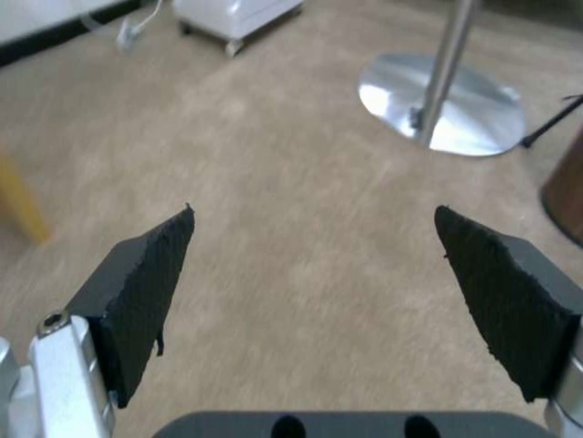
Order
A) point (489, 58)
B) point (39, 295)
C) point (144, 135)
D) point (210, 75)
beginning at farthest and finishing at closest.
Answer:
point (489, 58) → point (210, 75) → point (144, 135) → point (39, 295)

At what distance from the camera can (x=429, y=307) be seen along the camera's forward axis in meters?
0.537

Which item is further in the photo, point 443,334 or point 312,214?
point 312,214

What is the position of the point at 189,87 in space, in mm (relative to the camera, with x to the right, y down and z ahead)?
(-340, -320, 964)

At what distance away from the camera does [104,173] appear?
0.705m

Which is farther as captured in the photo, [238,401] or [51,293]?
[51,293]

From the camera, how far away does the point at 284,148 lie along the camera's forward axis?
2.619ft

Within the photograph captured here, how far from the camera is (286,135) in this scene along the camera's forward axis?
0.833m

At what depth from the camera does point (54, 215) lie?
62.3 cm

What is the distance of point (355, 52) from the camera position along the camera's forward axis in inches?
47.58

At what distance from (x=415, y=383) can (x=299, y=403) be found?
18.3 cm

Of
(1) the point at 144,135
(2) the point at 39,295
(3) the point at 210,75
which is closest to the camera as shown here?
(2) the point at 39,295

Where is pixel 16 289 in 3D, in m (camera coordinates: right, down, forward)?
(-0.500, 0.098, 0.528)

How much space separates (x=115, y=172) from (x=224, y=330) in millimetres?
442

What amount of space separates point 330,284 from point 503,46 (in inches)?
54.09

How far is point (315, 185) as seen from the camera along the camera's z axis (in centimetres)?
71.9

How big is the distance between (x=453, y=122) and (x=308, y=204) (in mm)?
538

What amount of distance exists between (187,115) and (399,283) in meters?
0.678

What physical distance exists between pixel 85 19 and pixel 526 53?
1.883m

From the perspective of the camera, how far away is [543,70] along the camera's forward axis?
1213 millimetres

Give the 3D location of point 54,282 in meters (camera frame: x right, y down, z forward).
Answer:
(-0.435, 0.090, 0.531)

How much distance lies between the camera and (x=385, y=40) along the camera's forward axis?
1311 mm
